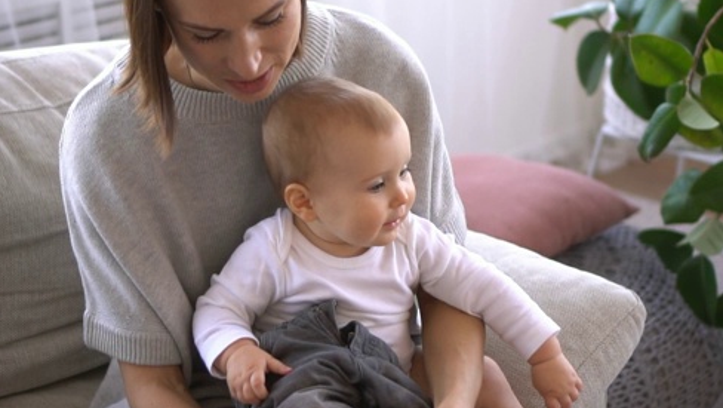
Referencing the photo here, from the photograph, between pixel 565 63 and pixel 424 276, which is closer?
pixel 424 276

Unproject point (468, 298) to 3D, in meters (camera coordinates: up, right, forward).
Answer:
(-0.12, 0.13, 1.37)

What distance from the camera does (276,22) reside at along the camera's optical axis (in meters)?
1.23

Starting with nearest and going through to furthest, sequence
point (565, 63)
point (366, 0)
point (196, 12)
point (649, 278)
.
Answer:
point (196, 12)
point (649, 278)
point (366, 0)
point (565, 63)

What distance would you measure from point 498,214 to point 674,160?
143 centimetres

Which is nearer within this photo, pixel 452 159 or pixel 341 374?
pixel 341 374

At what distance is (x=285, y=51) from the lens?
126 centimetres

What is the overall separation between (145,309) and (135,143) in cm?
20

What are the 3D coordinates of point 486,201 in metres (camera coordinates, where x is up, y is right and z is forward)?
(0.01, 0.24, 2.08)

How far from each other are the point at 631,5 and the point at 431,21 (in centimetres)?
57

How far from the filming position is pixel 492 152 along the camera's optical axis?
297 cm

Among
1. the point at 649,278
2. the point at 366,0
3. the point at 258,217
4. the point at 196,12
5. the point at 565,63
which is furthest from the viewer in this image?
the point at 565,63

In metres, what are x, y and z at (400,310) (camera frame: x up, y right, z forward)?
(-0.13, 0.05, 1.35)

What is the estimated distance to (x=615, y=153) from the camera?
10.7ft

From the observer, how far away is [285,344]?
1250 mm

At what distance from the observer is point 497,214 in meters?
2.05

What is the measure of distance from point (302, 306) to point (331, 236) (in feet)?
0.29

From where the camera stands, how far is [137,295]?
1310mm

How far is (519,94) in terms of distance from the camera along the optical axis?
299 centimetres

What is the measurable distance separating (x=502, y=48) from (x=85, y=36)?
1231 mm

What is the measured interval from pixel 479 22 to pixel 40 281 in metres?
1.56

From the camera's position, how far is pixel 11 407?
4.87 ft
